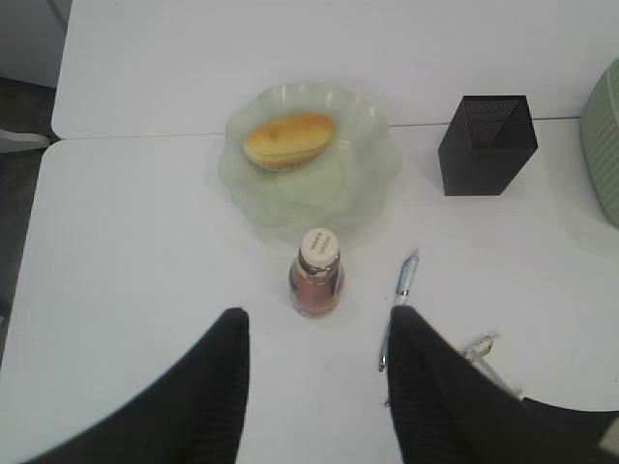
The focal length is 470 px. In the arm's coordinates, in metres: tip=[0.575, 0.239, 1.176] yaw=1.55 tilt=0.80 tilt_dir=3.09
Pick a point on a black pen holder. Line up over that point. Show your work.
Black pen holder: at (471, 159)
Where the gripper would land: (300, 412)
Offset right in the picture ≈ 0.181 m
Offset up in the picture ≈ 0.256 m
Picture right, in the arm's axes = (cos(yaw), sin(yaw)) = (cos(1.55), sin(1.55)) = (0.021, 1.000)
Picture up, in the arm's axes = (-sin(yaw), cos(yaw)) = (-1.000, 0.021)
Move = offset right × picture right + offset up × picture up = 0.181 × (0.021, 1.000) + 0.256 × (-1.000, 0.021) = (-0.252, 0.186) m
Target = tip + move = (0.575, 0.239) + (-0.252, 0.186) = (0.323, 0.425) m
Length of the move = √((-0.252)² + 0.186²) = 0.313 m
Lined up before the move (within 0.02 m)? 0.313 ≥ 0.02, so no
